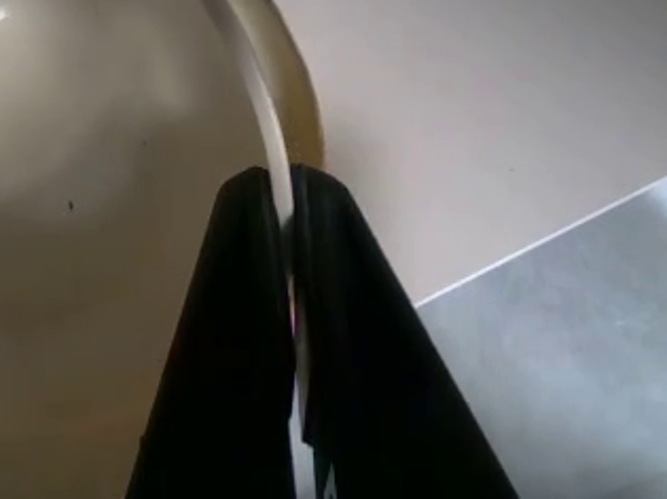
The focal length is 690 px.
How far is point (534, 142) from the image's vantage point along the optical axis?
18.8 centimetres

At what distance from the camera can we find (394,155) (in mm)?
195

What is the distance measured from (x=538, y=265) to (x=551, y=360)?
78 millimetres

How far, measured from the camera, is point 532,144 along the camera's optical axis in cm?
18.8

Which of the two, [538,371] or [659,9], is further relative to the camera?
[538,371]

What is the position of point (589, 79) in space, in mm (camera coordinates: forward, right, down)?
(184, 64, -44)

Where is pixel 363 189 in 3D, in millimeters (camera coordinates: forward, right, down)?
(199, 8, -17)

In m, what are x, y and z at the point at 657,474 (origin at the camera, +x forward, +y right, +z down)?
(0.595, 0.249, 0.175)

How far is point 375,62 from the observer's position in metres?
0.19

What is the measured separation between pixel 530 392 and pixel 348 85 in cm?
46.5

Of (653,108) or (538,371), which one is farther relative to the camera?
(538,371)

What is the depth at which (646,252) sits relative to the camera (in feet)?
1.89

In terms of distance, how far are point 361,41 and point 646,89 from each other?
72 mm

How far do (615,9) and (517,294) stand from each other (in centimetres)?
43.2

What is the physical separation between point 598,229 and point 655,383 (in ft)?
0.42

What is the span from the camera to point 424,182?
0.19 m

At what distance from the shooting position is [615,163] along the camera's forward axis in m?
0.18

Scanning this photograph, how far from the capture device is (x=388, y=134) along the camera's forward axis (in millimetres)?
194

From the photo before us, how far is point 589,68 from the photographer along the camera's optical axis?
184 millimetres

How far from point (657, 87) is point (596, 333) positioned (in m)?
0.44
